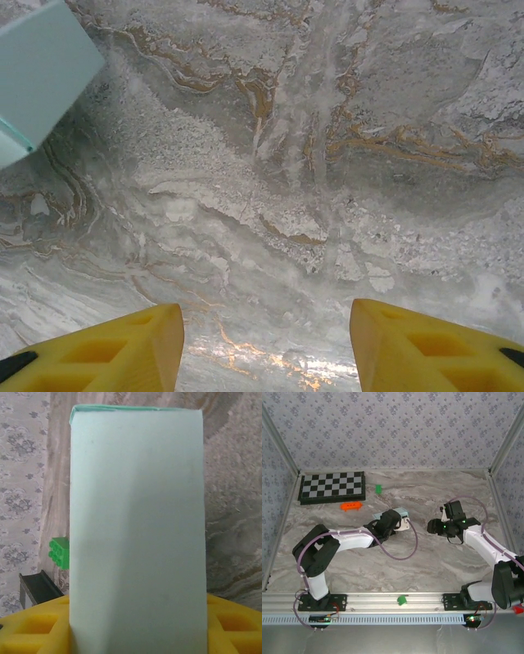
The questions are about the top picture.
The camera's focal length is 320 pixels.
Tell me which way, left or right, the TCP should go for the box located at (36, 78).
left

From the tips of the fingers, how far forward along the approach axis is the box located at (36, 78)? Roughly is fine.
approximately 10 cm

